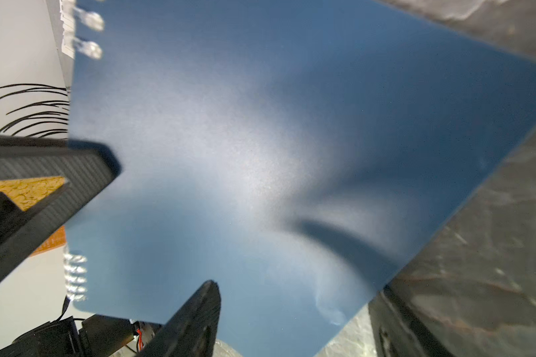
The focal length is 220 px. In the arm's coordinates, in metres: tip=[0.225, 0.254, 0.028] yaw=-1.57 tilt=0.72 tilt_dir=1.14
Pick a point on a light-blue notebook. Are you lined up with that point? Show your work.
Light-blue notebook: at (305, 122)
Spot straight below the gripper: (312, 276)
Error right in the image ~ 0.004 m
Error up in the image ~ 0.067 m
Image right, in the arm's axes = (cos(yaw), sin(yaw)) = (cos(-1.57), sin(-1.57)) = (0.001, -1.000)
Image up, in the arm's axes = (-sin(yaw), cos(yaw)) = (1.000, 0.001)
Move = error right * image right + error up * image up = 0.004 * (0.001, -1.000) + 0.067 * (1.000, 0.001) = (0.067, -0.004) m
New position = tip + move = (0.225, 0.254) + (0.067, -0.004) = (0.292, 0.250) m
Distance to move = sqrt(0.067**2 + (-0.004)**2) = 0.067 m
Lined up (within 0.02 m)? 0.067 >= 0.02, so no
